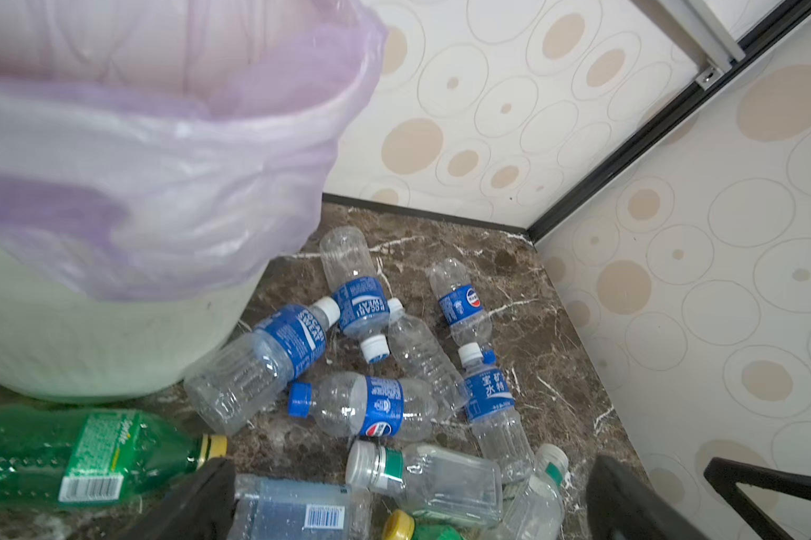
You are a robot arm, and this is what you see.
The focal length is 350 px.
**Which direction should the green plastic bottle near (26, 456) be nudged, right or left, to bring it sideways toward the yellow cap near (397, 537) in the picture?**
right

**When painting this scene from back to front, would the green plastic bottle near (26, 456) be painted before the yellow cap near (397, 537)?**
no

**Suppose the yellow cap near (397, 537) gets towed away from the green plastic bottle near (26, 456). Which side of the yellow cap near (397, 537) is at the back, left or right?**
left

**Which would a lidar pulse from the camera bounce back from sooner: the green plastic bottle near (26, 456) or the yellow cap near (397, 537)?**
the green plastic bottle

